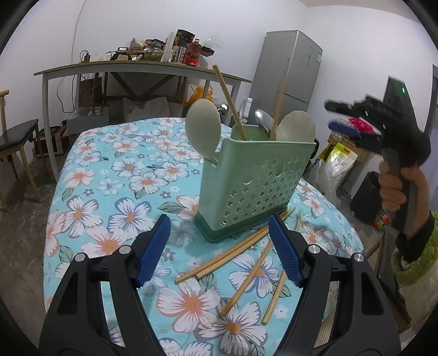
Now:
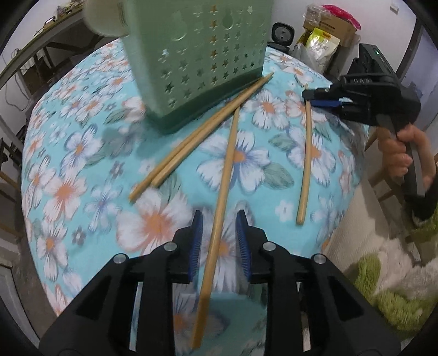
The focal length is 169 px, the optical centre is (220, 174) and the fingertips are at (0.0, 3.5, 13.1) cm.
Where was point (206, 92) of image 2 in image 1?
[247, 219]
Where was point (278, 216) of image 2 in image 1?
[276, 314]
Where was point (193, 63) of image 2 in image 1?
[247, 200]
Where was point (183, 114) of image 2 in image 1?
[227, 231]
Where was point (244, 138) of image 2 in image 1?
[265, 260]
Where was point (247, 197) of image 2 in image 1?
[259, 299]
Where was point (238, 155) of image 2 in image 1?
[259, 271]
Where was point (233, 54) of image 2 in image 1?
[273, 193]
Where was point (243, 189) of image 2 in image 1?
[257, 294]
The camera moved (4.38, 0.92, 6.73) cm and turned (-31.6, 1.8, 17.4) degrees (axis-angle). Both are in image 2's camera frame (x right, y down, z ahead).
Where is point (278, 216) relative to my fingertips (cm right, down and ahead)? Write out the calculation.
Same point in image 1: (276, 314)
Lens distortion: too large to triangulate
Depth by eye ≈ 12.4 cm
Right of the camera ≈ 4.6 cm
Down from the camera ≈ 3.3 cm
From the fingertips = (right, down, depth) − fingertips = (4.6, 3.3, 12.4) − (0.0, 3.5, 13.1) = (4.6, -0.2, -0.7) cm
Between the fingers? maybe
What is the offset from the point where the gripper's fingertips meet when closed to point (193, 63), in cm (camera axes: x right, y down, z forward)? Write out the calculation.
Same point in image 1: (247, 200)
Lens distortion: too large to triangulate
Depth by eye ≈ 12.9 cm
Right of the camera ≈ -2.5 cm
Down from the camera ≈ -10.1 cm
From the fingertips = (right, down, depth) − fingertips = (-2.5, -10.1, 12.9) − (0.0, 3.5, 13.1) = (-2.5, -13.6, -0.2) cm
Between the fingers? no
